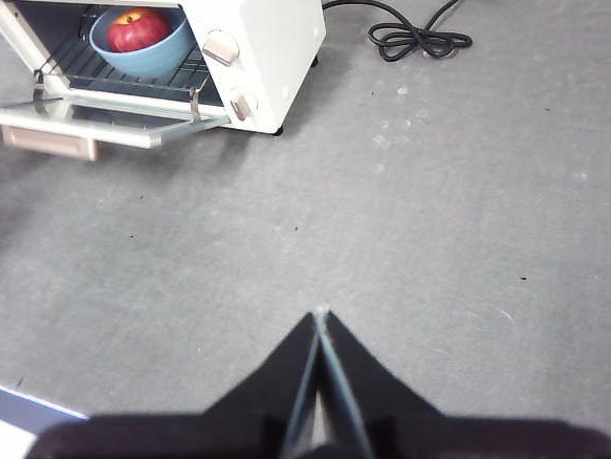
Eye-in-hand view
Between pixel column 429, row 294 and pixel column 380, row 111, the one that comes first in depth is pixel column 429, row 294.
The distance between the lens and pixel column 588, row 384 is 0.404 m.
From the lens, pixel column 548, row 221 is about 0.496 m away.
